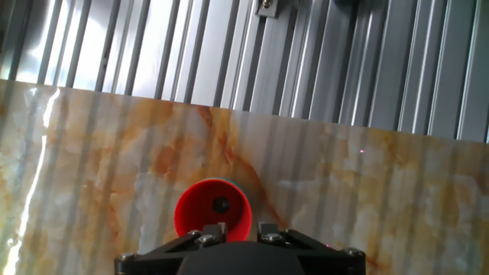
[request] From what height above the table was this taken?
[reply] roughly 45.5 centimetres
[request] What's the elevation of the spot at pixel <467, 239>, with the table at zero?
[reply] roughly 0.0 centimetres
